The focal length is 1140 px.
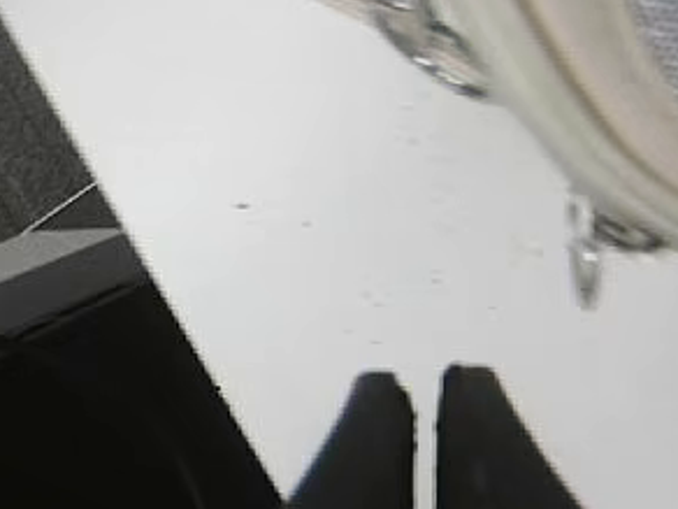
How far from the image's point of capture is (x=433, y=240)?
287 mm

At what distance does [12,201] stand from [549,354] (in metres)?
0.983

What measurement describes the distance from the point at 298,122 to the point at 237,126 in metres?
0.017

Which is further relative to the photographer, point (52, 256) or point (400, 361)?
point (52, 256)

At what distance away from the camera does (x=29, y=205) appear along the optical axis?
1.177 m

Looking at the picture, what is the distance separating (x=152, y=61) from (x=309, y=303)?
78 mm

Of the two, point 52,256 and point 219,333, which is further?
point 52,256

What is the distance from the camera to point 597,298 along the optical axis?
0.275 m

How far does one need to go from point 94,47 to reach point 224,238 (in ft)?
0.211

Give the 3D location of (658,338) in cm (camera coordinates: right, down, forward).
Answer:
(7.7, 2.0, 27.1)

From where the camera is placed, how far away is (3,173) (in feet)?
3.884

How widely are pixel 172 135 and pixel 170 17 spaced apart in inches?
1.25

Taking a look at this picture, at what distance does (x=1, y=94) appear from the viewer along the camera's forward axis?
1177 millimetres

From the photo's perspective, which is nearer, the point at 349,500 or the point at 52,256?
the point at 349,500

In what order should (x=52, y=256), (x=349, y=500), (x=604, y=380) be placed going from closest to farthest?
(x=349, y=500)
(x=604, y=380)
(x=52, y=256)

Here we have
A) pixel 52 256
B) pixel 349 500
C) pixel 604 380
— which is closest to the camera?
pixel 349 500

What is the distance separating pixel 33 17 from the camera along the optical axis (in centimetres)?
32.1

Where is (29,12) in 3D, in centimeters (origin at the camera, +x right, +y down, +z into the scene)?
(-8.5, -6.7, 32.2)

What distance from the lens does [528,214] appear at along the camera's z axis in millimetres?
280

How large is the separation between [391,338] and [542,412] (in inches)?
1.67

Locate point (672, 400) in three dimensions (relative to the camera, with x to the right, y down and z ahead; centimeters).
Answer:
(8.0, 3.5, 27.0)

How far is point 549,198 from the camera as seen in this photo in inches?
10.99

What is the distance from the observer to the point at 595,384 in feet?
0.902
